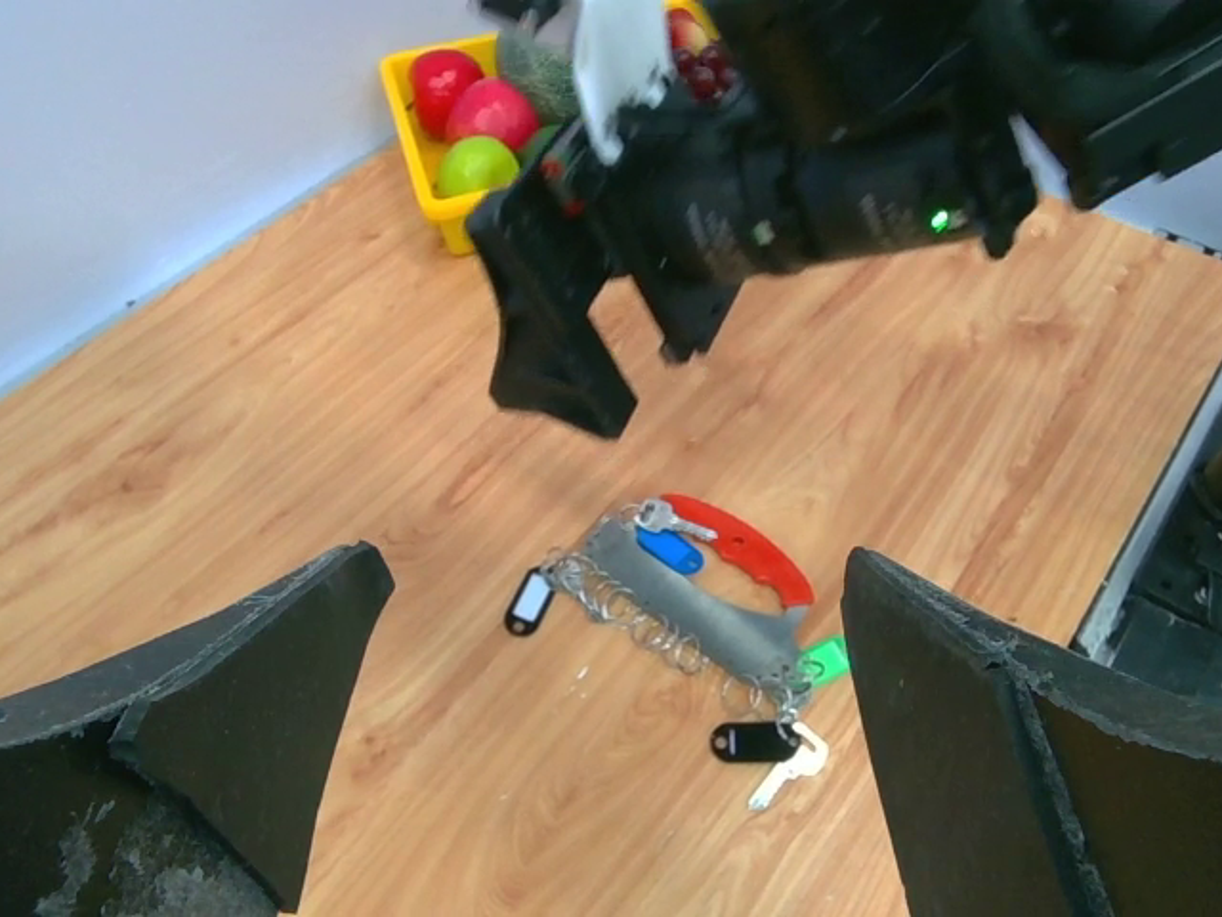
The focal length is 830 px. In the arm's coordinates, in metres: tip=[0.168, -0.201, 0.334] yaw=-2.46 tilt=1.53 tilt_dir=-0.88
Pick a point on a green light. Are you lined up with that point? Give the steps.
Green light: at (938, 220)
Going straight down, the gripper lands at: (650, 893)
Error right in the image ≈ 0.093 m
Error up in the image ≈ 0.124 m
Image right, in the arm's axes = (cos(yaw), sin(yaw)) = (cos(-2.46), sin(-2.46)) = (-0.777, -0.630)
Image up, in the arm's axes = (-sin(yaw), cos(yaw)) = (0.630, -0.777)
Move = error right × image right + error up × image up = 0.093 × (-0.777, -0.630) + 0.124 × (0.630, -0.777) = (0.006, -0.155) m
Goal = tip + move = (0.168, -0.201) + (0.006, -0.155) = (0.174, -0.356) m
Distance to move = √(0.006² + (-0.155)²) = 0.155 m
Lined up (within 0.02 m)? 0.155 ≥ 0.02, so no
